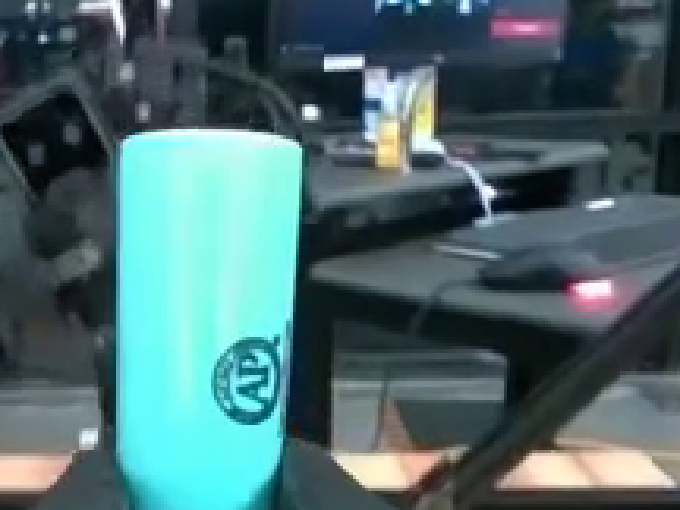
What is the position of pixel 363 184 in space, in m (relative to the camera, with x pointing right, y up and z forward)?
(0.020, 0.081, 1.226)

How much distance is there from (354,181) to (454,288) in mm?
244

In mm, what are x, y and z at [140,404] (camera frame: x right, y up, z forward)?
(-19, -14, 97)

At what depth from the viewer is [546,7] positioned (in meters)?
1.528

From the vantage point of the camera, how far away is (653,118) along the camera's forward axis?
12.103ft

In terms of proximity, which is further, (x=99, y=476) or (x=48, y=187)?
(x=48, y=187)

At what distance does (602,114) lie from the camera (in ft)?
12.131

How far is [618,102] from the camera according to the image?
3.737 metres

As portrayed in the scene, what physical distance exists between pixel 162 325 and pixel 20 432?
2812 millimetres

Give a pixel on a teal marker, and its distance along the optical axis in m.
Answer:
[209,313], 0.096 m

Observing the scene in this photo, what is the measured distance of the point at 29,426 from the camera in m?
2.782

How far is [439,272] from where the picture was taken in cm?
111.3

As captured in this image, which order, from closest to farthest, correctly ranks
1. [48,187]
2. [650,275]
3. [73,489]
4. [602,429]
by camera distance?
[73,489] < [48,187] < [650,275] < [602,429]

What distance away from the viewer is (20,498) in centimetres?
64.7

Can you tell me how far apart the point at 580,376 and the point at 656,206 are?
783mm

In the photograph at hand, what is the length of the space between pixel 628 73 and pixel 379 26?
260.6 cm

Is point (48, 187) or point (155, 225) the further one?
point (48, 187)

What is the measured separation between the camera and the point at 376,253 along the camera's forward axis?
1199 mm
